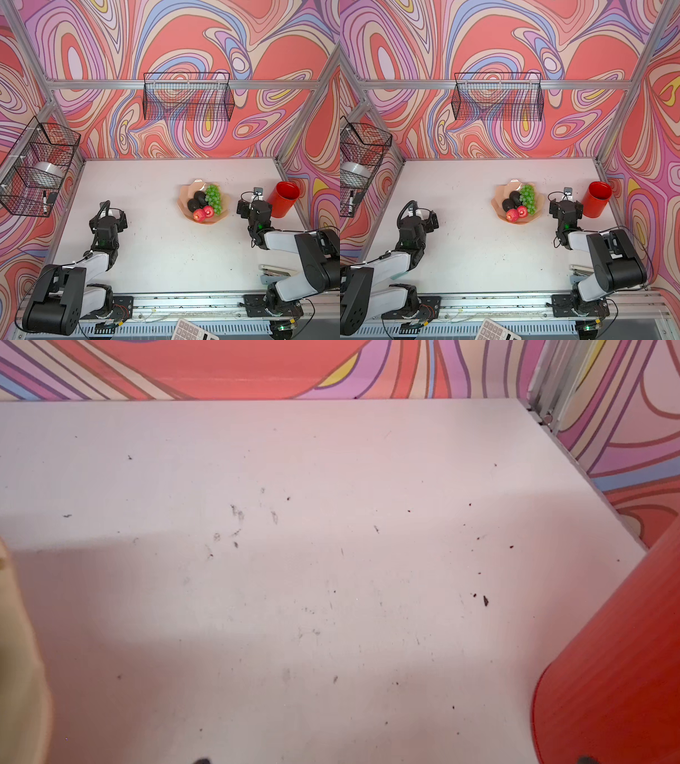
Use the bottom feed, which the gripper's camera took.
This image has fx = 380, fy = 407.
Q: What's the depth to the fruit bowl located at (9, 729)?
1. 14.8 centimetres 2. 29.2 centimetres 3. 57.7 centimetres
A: 1
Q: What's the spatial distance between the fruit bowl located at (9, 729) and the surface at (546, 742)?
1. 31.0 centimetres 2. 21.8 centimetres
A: 2
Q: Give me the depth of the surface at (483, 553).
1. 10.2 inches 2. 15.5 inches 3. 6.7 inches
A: 1
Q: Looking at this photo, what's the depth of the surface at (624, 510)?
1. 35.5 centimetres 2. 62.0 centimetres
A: 1
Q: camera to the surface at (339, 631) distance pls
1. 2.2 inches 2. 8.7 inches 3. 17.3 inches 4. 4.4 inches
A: 2
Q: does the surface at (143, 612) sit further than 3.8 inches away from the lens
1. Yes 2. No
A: 1
